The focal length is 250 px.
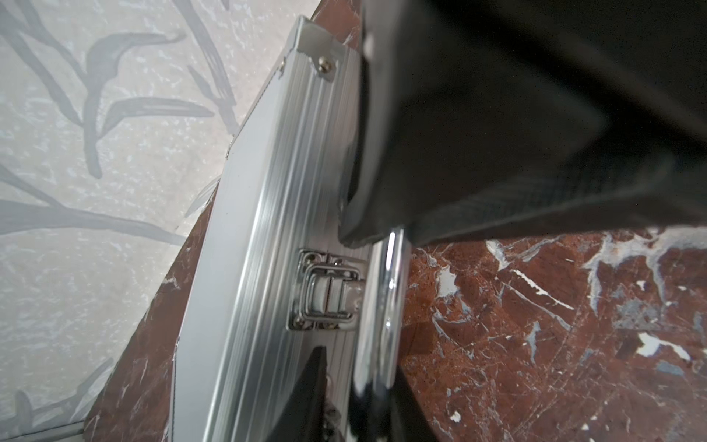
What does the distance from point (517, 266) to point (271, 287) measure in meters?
0.15

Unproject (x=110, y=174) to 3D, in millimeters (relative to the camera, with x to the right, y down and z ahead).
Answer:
(-335, -58, 343)

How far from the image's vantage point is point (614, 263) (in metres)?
0.14

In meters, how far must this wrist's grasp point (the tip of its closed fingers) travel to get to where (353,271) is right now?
0.03

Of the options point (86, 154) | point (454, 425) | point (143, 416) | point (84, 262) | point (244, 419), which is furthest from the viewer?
point (84, 262)

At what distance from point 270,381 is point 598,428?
16.6 centimetres

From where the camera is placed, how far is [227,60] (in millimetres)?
371

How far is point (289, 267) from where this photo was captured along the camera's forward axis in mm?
96

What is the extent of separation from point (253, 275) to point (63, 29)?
1.280ft

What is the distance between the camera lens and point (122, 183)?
355 millimetres

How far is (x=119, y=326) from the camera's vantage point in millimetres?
435

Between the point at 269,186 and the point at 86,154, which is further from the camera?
the point at 86,154

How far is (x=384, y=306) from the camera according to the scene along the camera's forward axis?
74 millimetres

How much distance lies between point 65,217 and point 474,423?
507 millimetres

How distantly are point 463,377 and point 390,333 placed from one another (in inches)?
4.94

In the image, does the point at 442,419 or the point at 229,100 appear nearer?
the point at 442,419

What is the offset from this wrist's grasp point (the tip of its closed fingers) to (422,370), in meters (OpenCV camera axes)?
(0.050, 0.049, 0.080)

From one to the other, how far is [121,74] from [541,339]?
491 millimetres

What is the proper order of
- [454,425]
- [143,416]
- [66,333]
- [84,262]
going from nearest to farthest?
[454,425] → [143,416] → [84,262] → [66,333]

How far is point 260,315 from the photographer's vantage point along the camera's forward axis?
0.295 feet

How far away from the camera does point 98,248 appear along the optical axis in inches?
14.54

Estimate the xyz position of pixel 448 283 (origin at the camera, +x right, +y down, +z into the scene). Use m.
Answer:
(0.071, 0.044, 0.182)

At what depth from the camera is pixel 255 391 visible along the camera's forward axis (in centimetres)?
8.8

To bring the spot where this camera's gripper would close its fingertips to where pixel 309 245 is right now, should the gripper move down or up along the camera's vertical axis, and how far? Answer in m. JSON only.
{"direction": "up", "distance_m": 0.041}

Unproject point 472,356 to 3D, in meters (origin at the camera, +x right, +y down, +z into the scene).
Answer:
(0.079, 0.084, 0.162)

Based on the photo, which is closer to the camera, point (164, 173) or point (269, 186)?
point (269, 186)

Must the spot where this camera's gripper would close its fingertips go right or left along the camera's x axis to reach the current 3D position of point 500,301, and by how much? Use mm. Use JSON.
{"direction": "right", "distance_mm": 97}
